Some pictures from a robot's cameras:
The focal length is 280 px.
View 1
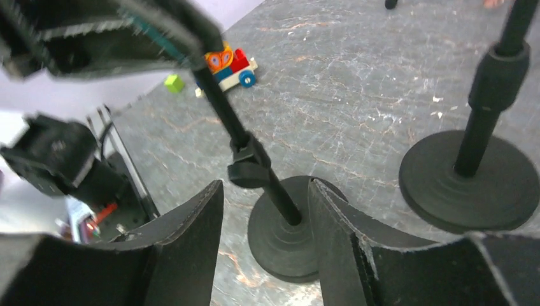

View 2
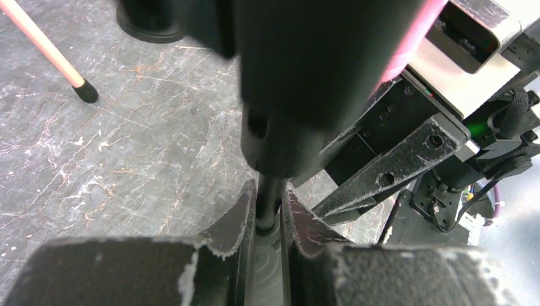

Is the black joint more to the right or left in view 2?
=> left
